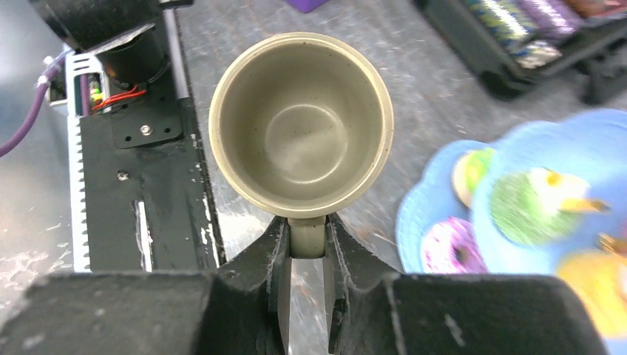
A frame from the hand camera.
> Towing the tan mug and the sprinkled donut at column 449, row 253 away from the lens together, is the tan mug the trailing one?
yes
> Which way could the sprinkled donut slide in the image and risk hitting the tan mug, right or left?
left
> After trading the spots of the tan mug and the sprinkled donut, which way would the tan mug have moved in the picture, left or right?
right
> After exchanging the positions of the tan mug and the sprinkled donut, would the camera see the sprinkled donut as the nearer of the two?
yes
